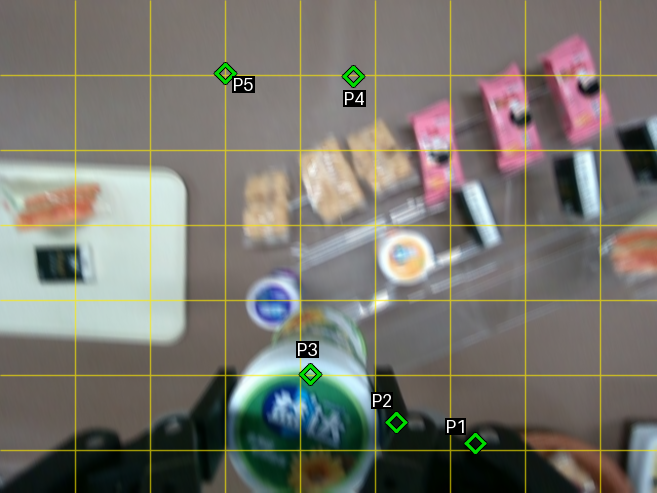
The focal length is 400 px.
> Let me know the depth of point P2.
10.5 cm
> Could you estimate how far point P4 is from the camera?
57.4 cm
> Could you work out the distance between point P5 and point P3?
55.9 cm
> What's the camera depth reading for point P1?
9.7 cm
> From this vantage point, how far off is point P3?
13.0 cm
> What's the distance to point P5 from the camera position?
57.9 cm
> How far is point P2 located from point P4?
55.4 cm
